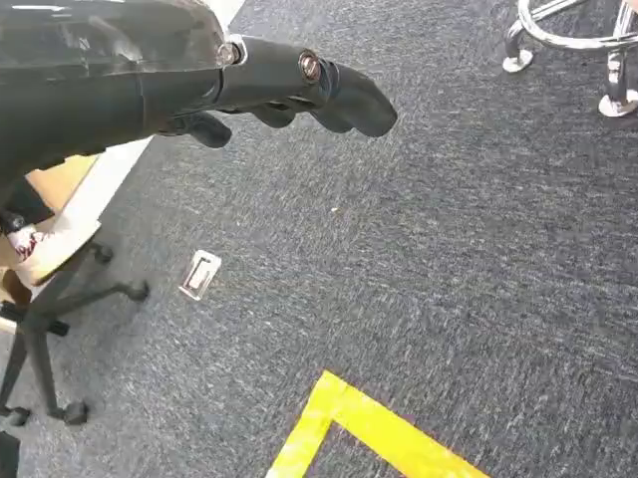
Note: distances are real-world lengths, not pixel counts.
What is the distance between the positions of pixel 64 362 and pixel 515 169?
1.173 meters

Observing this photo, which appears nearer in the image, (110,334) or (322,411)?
(322,411)

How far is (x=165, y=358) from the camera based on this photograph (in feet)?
2.887

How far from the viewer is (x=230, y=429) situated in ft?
2.300

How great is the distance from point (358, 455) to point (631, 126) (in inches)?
21.72

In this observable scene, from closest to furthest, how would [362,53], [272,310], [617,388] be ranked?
1. [617,388]
2. [272,310]
3. [362,53]

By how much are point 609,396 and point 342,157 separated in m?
0.561

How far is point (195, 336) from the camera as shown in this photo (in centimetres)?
85.6

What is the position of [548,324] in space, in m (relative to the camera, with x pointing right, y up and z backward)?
(0.268, -0.100, -0.519)

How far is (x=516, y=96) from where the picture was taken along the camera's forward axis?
687mm

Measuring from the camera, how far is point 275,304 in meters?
0.768

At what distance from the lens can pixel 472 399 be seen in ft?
1.723

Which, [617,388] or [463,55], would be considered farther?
[463,55]

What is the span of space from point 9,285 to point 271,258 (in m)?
0.837

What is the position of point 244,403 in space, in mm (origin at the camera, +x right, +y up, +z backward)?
(-126, -278, -709)

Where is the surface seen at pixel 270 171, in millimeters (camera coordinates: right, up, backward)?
(-110, 151, -955)

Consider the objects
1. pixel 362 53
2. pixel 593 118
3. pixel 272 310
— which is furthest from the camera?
pixel 362 53

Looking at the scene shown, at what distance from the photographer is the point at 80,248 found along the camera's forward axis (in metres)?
1.164

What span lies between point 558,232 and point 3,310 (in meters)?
1.257

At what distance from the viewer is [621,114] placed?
1.921ft

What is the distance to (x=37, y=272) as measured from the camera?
1.106 m

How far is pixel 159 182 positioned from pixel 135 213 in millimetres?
120

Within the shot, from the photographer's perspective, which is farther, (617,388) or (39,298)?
(39,298)
